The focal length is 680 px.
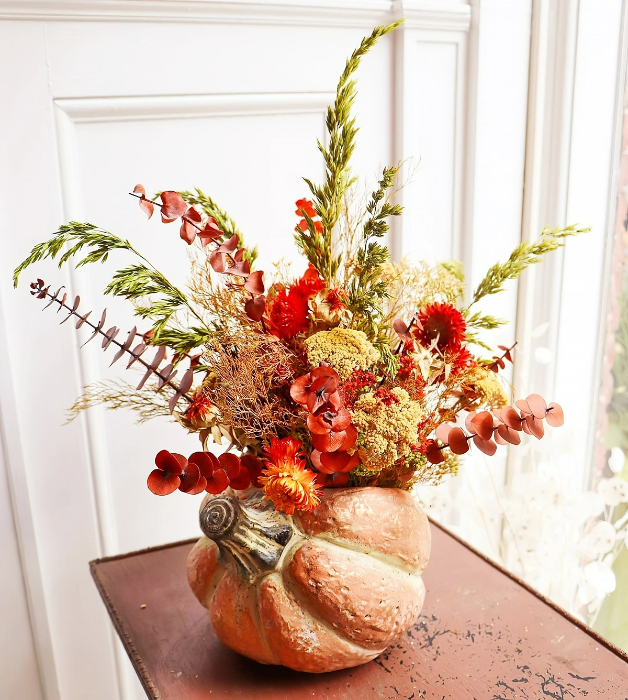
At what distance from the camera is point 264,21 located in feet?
3.58

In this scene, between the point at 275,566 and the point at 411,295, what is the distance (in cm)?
36

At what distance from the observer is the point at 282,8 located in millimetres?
1090

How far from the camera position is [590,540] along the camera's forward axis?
4.49 ft

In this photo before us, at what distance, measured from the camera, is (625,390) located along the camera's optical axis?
139cm

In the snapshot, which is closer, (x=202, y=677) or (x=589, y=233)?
(x=202, y=677)

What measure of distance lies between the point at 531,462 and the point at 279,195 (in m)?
0.77

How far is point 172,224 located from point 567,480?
92cm

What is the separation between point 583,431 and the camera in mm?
1476

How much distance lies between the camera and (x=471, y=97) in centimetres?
128

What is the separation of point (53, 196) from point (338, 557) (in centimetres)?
68

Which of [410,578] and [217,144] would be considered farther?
[217,144]

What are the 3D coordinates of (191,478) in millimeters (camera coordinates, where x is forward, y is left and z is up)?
(680, 122, -128)

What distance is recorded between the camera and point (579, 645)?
2.72ft

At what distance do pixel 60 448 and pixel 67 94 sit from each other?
1.80 ft

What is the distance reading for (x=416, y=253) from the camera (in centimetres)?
133

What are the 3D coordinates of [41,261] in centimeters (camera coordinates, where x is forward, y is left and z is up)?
(103, 41, 13)

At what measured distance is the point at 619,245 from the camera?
1353 millimetres

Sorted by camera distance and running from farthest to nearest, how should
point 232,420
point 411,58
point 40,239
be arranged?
point 411,58 > point 40,239 > point 232,420

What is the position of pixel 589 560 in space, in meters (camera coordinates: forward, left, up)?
(1.52, -0.61, -0.47)

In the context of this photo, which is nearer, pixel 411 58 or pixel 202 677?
pixel 202 677

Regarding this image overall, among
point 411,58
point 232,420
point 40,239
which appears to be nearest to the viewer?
point 232,420

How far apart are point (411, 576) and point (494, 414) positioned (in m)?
0.21
